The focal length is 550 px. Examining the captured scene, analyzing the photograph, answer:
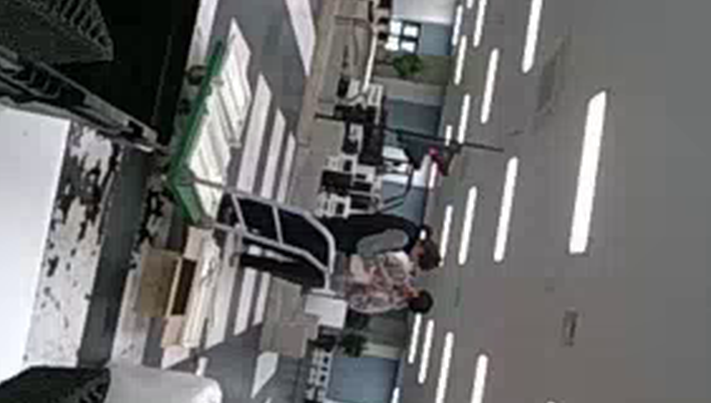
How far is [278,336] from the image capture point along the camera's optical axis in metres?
6.625

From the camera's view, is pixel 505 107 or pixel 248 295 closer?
pixel 248 295

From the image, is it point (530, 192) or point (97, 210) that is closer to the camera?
point (97, 210)

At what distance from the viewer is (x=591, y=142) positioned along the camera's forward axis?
446.2 cm

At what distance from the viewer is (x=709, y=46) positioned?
3.192 meters

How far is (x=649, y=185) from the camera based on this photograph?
138.68 inches

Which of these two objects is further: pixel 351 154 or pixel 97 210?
pixel 351 154

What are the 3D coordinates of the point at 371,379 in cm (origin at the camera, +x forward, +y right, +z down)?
(1333.8, 37.8, 435.6)

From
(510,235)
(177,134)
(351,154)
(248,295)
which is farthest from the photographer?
(351,154)

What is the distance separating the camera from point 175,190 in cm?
246.8

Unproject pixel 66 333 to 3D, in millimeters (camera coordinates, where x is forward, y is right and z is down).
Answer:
(2034, -1127, 518)

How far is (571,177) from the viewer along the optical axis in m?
4.955

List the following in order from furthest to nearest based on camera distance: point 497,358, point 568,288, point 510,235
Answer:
point 510,235 > point 497,358 > point 568,288

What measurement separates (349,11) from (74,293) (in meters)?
6.210

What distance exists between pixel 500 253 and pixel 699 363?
412.3cm

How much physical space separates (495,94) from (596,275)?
515.0 cm

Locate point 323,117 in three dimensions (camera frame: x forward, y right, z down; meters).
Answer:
(7.030, -0.417, -1.079)

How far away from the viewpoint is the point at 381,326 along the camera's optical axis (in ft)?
44.505

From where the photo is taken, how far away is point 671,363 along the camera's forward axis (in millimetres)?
2894

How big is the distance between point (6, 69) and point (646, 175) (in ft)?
12.737

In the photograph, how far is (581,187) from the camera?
444.3 centimetres

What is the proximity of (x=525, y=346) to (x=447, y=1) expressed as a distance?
8.822m

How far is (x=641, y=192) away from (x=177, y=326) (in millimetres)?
2938
